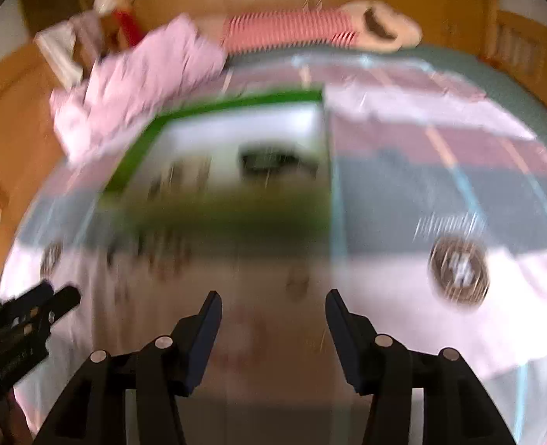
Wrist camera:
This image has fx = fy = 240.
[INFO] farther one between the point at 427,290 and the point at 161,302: The point at 161,302.
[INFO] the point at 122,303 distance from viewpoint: 23 centimetres.
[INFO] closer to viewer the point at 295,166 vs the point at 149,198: The point at 149,198.
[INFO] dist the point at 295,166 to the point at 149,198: 18 centimetres.
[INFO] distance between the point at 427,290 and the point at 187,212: 25 centimetres.
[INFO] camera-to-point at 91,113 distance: 45 centimetres.
